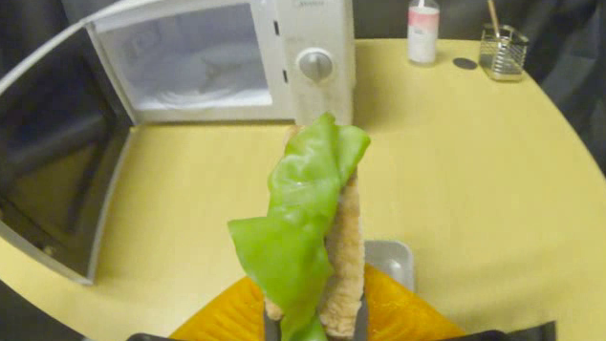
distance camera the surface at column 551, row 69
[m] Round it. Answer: ~0.61 metres
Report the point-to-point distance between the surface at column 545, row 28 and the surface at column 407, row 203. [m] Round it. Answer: ~0.70 metres
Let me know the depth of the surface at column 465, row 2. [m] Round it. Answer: ~0.53 metres
